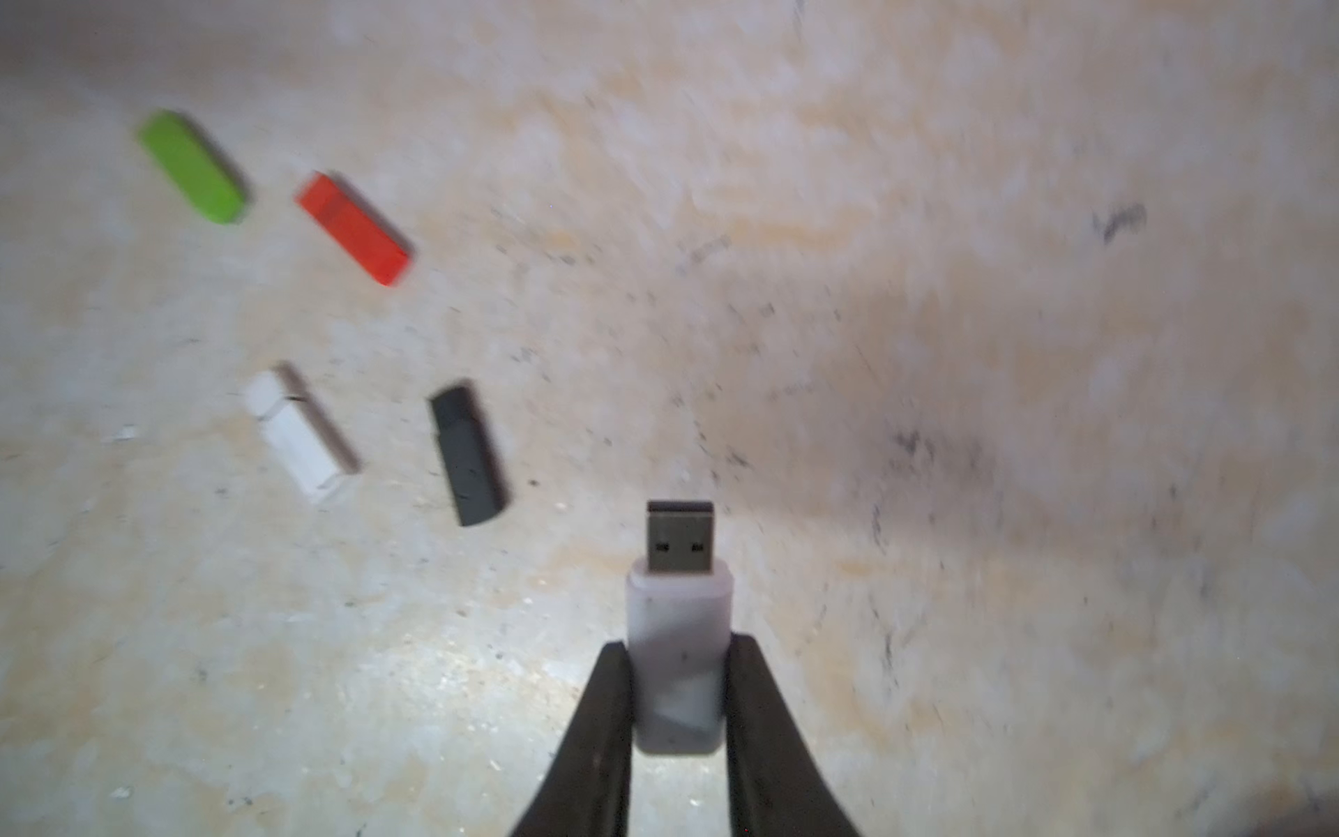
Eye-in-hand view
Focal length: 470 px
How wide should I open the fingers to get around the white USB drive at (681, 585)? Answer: 1.9 cm
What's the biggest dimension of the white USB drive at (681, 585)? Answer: 4.5 cm
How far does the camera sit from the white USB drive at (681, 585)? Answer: 8.5 cm
